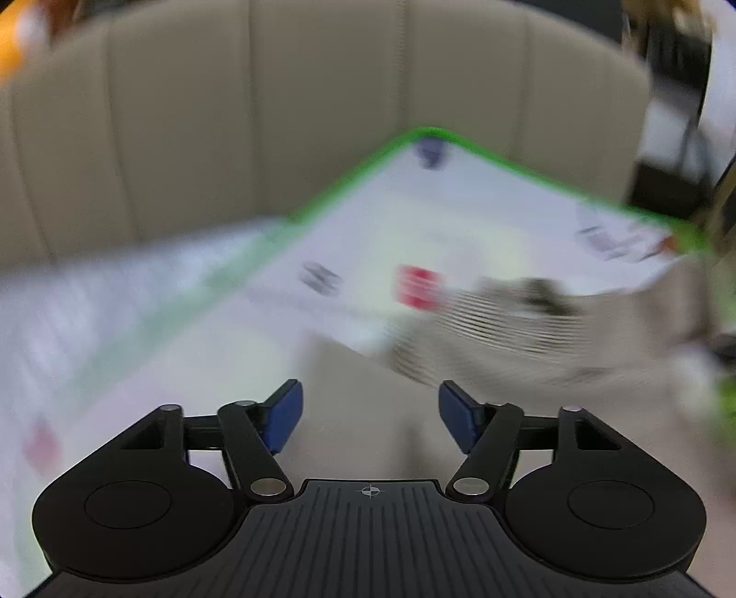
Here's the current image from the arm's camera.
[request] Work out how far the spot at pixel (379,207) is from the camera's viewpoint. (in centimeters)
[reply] Around 33.6 centimeters.
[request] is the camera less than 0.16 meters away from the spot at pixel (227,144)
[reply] Nope.
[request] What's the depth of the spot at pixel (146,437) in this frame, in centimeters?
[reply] Around 7.5 centimeters.
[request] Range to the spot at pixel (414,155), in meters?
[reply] Around 0.359 meters.
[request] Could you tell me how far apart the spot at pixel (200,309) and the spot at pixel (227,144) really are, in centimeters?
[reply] Around 23.7 centimeters.
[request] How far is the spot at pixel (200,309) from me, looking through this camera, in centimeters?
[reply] Around 25.3 centimeters.
